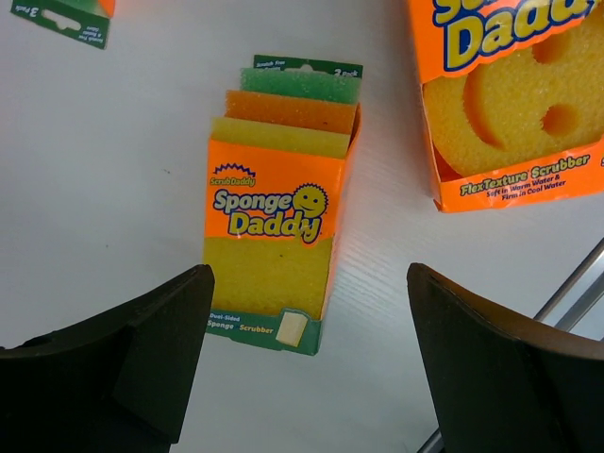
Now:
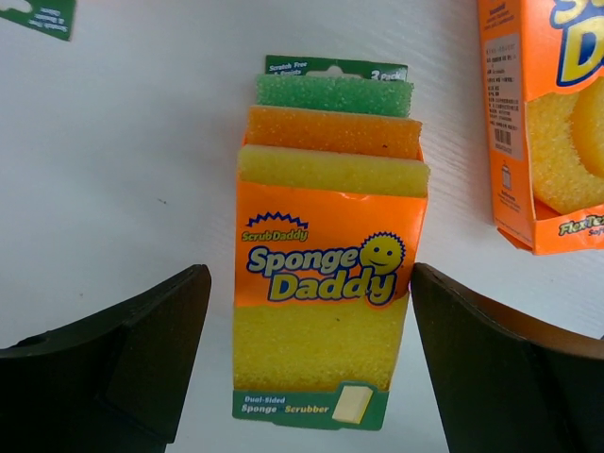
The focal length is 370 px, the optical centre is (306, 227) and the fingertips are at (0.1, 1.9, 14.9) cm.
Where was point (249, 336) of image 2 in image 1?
[215, 262]
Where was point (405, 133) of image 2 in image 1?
[341, 113]
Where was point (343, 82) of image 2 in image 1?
[306, 75]
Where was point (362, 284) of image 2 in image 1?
[295, 224]
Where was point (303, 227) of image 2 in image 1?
[252, 175]
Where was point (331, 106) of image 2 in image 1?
[296, 94]
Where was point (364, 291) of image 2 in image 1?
[297, 230]
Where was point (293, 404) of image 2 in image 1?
[246, 323]
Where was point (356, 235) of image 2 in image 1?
[290, 184]
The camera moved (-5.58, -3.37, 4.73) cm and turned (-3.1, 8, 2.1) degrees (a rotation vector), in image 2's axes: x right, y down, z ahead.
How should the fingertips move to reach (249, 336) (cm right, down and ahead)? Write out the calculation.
In image 1: (215, 262)
Lens distortion: small
With the camera's turn undone = (215, 262) rotated by (3.1, -8, -2.1) degrees = (159, 247)
Shift in x = 159 − 249 = -90 px
Pixels from centre = 159 − 306 = -147 px
Depth = (focal length × move right − pixels from centre × move ahead) ÷ shift = (370 × (-5.58) − (-147) × 4.73) ÷ (-90) = (-2064.6 − (-695.31)) ÷ (-90) = -1369.29 ÷ (-90) = 15.2 cm
Right of the camera = (x − centre x) × depth ÷ focal length = (249 − 306) × 15.2 ÷ 370 = -2.3 cm
Down from the camera = (y − centre y) × depth ÷ focal length = (336 − 227) × 15.2 ÷ 370 = 4.5 cm
Offset = (right, down, depth) − fingertips = (-2.3, 4.5, 15.2) − (0.1, 1.9, 14.9) = (-2.4, 2.6, 0.3) cm
Would closing now pinch that exact spot? maybe
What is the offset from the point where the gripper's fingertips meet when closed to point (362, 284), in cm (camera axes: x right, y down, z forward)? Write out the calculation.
In image 1: (295, 224)
Lens distortion: small
With the camera's turn undone = (295, 224) rotated by (3.1, -8, -2.1) degrees = (242, 205)
Shift in x = 242 − 362 = -120 px
Pixels from centre = 242 − 306 = -64 px
Depth = (focal length × move right − pixels from centre × move ahead) ÷ shift = (370 × (-5.58) − (-64) × 4.73) ÷ (-120) = (-2064.6 − (-302.72)) ÷ (-120) = -1761.88 ÷ (-120) = 14.7 cm
Right of the camera = (x − centre x) × depth ÷ focal length = (362 − 306) × 14.7 ÷ 370 = 2.2 cm
Down from the camera = (y − centre y) × depth ÷ focal length = (284 − 227) × 14.7 ÷ 370 = 2.3 cm
Offset = (right, down, depth) − fingertips = (2.2, 2.3, 14.7) − (0.1, 1.9, 14.9) = (2.1, 0.4, -0.2) cm
Would closing now pinch that exact spot? maybe
